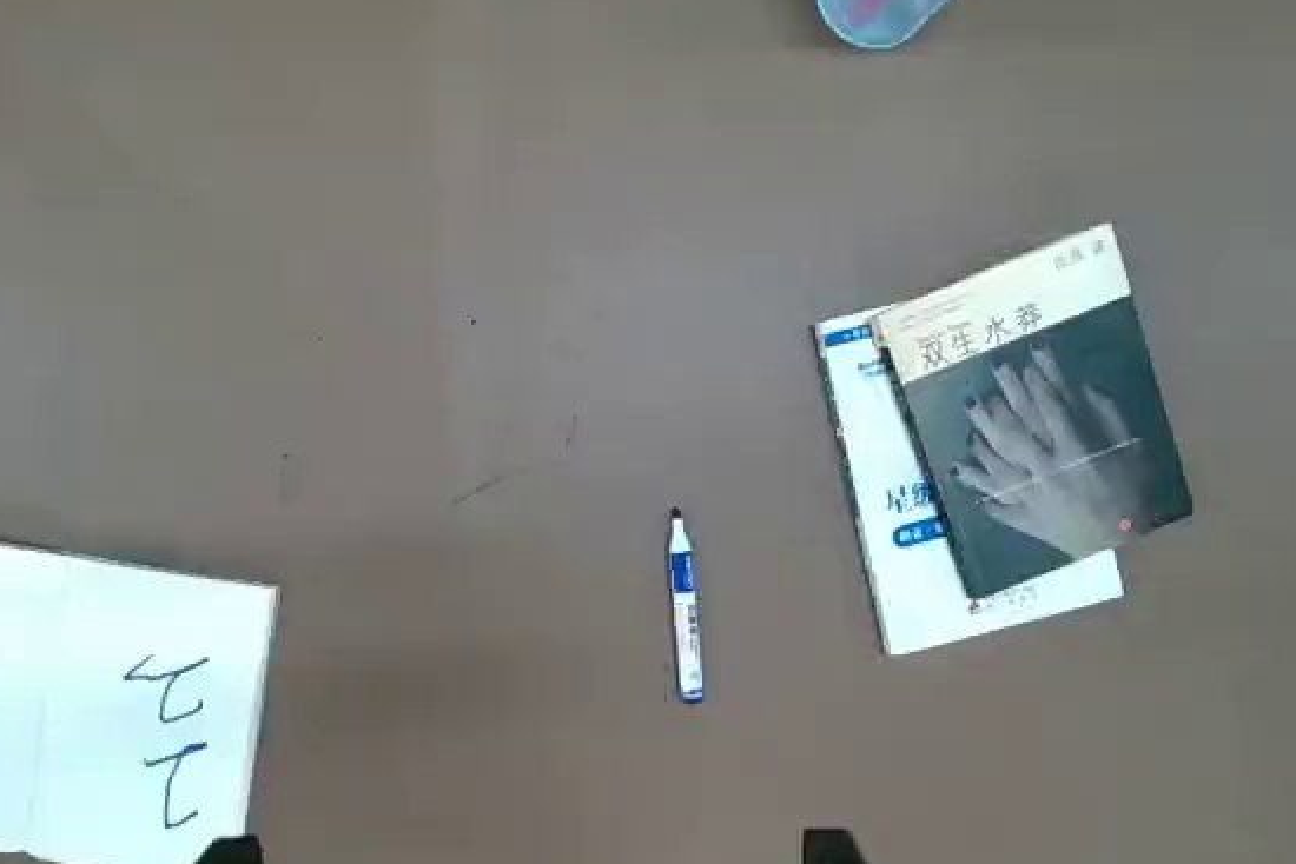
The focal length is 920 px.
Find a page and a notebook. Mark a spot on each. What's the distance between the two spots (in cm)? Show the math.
Page: pixel (156, 672), depth ≈ 61.5 cm
Notebook: pixel (57, 707), depth ≈ 61.2 cm
Difference across the image ≈ 7.0 cm
Depth difference = 61.5 - 61.2 = 0.3 cm
Total distance = √(difference across the image² + depth difference²) = √(7.0² + 0.3²) = 7.0 cm
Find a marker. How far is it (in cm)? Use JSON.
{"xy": [679, 554], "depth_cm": 62.8}
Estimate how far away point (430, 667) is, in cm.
63.3
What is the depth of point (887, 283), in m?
0.62
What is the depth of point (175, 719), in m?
0.62
